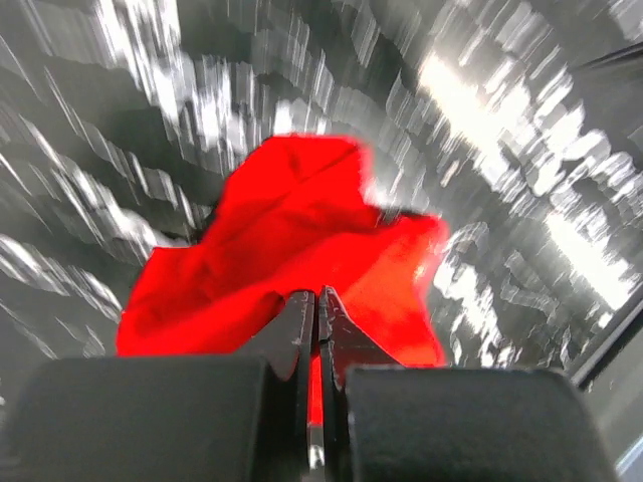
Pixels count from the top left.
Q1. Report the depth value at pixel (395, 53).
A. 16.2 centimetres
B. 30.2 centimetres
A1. B

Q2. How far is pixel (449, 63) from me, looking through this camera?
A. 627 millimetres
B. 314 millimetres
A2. B

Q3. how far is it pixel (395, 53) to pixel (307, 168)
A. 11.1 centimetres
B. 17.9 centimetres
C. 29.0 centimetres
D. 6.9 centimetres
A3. A

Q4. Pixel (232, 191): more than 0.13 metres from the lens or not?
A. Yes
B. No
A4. A

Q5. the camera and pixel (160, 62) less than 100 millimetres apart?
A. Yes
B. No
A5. B

